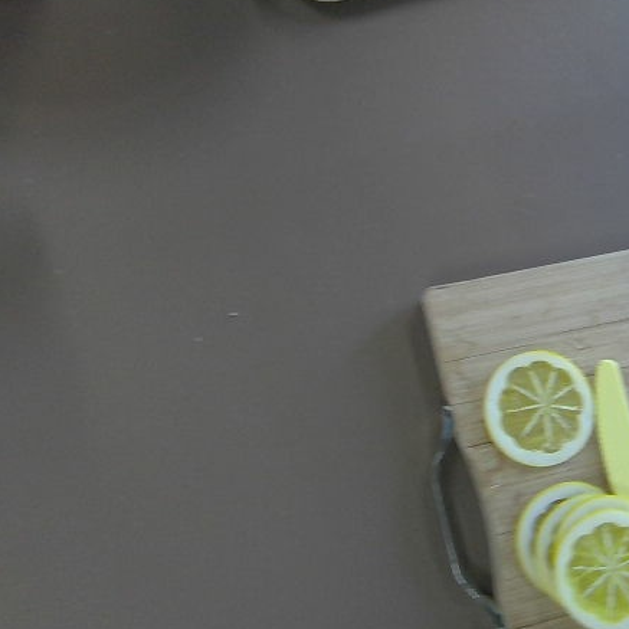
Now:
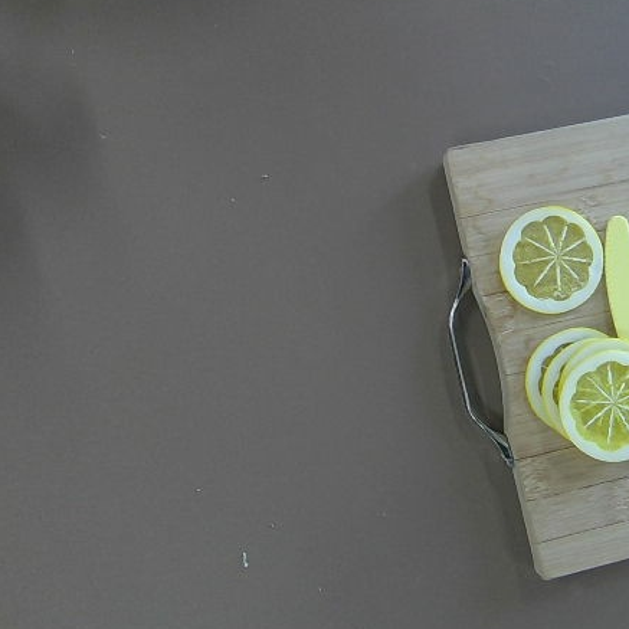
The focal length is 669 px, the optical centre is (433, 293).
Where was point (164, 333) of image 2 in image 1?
[250, 477]
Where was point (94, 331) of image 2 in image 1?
[179, 477]
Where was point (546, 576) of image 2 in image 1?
out of view
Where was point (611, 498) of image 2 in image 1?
out of view
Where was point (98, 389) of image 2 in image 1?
[183, 539]
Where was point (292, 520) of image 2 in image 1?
out of view
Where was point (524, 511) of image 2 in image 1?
out of view
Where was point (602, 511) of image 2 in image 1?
out of view
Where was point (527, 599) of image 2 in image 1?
out of view
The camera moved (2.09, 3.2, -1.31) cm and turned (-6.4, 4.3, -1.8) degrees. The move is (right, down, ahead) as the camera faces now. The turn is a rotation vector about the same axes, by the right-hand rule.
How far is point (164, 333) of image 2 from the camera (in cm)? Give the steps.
Same point in image 1: (250, 477)
Lens distortion: small
Without the rotation = (250, 477) rotated by (6.4, -4.3, 1.8) degrees = (195, 395)
Shift in y = 395 − 333 = 62 px
Pixels from centre = 395 − 293 = 102 px
Depth = (focal length × move down − pixels from centre × move ahead) ÷ shift = (669 × 3.2 − 102 × (-1.31)) ÷ 62 = (2140.8 − (-133.62)) ÷ 62 = 2274.42 ÷ 62 = 36.7 cm
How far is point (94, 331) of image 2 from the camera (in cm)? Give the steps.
Same point in image 1: (179, 477)
Lens distortion: small
Without the rotation = (179, 477) rotated by (6.4, -4.3, 1.8) degrees = (122, 394)
Shift in y = 394 − 331 = 63 px
Pixels from centre = 394 − 293 = 101 px
Depth = (focal length × move down − pixels from centre × move ahead) ÷ shift = (669 × 3.2 − 101 × (-1.31)) ÷ 63 = (2140.8 − (-132.31)) ÷ 63 = 2273.11 ÷ 63 = 36.1 cm
